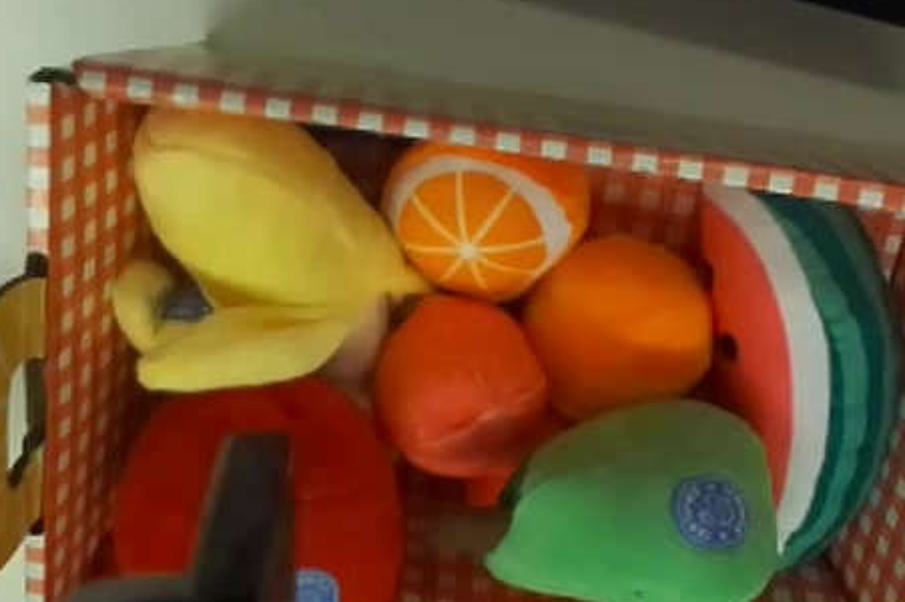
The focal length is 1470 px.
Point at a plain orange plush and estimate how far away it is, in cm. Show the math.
Pixel: (621, 324)
Edges: (532, 343), (709, 299)
Size in pixels = sqrt((709 - 532)^2 + (343 - 299)^2) = 182 px
Actual size ≈ 5.1 cm
Depth = focal length * actual size / size in pixels = 1470 * 5.1 / 182 = 41.2 cm
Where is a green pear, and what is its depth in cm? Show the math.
Pixel: (655, 510)
Edges: (517, 473), (777, 535)
Size in pixels = sqrt((777 - 517)^2 + (535 - 473)^2) = 267 px
Actual size ≈ 7.2 cm
Depth = focal length * actual size / size in pixels = 1470 * 7.2 / 267 = 39.6 cm
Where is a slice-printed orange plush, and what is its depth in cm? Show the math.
Pixel: (486, 217)
Edges: (382, 208), (578, 240)
Size in pixels = sqrt((578 - 382)^2 + (240 - 208)^2) = 199 px
Actual size ≈ 5.5 cm
Depth = focal length * actual size / size in pixels = 1470 * 5.5 / 199 = 40.6 cm
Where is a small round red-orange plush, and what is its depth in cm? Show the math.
Pixel: (458, 380)
Edges: (407, 463), (513, 317)
Size in pixels = sqrt((513 - 407)^2 + (463 - 317)^2) = 180 px
Actual size ≈ 5.0 cm
Depth = focal length * actual size / size in pixels = 1470 * 5.0 / 180 = 40.8 cm
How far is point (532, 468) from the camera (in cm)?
38.9
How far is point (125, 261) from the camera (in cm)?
40.0
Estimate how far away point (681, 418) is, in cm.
40.0
